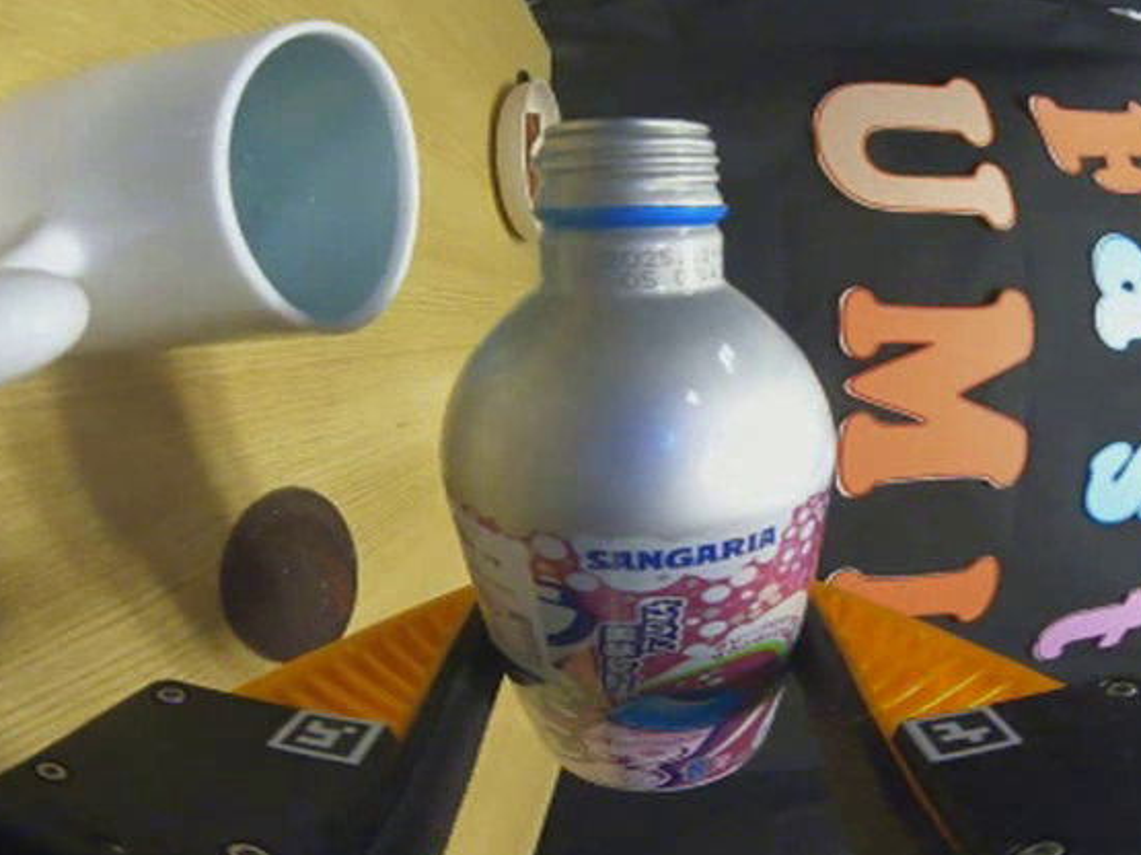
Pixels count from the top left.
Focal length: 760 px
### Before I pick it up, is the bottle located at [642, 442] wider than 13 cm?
No

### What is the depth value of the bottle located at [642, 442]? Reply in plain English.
Looking through the camera, the bottle located at [642, 442] is about 0.086 m away.

